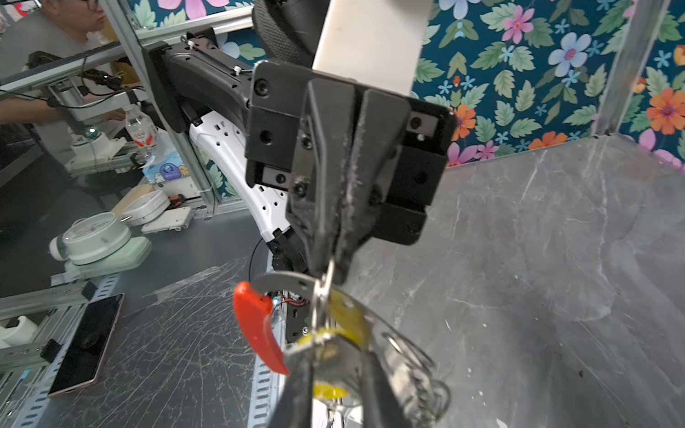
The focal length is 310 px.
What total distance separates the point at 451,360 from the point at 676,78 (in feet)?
2.316

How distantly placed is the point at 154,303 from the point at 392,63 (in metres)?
0.640

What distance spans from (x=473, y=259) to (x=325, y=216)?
1.730ft

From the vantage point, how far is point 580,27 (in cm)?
64.8

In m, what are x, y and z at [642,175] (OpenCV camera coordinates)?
(0.607, -0.076, 0.632)

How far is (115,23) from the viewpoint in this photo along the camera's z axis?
1.716 feet

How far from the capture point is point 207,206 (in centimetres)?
78.0

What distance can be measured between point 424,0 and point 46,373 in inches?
29.77

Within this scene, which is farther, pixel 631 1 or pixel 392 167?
pixel 631 1

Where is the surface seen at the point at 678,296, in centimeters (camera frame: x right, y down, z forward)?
(47.5, 10.9, 45.4)

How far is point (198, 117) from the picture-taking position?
1.374 feet

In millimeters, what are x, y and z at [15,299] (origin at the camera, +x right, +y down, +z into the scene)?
(-686, 166, 640)

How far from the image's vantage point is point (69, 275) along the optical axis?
64.8 cm

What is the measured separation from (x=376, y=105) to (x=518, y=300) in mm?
475

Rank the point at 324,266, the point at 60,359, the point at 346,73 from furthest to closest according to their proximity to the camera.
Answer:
1. the point at 60,359
2. the point at 346,73
3. the point at 324,266

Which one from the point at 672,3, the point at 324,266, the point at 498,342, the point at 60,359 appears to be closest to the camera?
the point at 324,266

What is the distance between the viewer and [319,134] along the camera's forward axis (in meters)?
0.112

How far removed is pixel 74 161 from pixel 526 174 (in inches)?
55.79

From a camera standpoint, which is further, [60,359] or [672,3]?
[672,3]

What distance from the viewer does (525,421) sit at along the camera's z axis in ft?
1.263

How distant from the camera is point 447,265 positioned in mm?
556

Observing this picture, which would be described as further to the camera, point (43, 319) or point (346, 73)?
point (43, 319)

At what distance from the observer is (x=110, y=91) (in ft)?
2.203
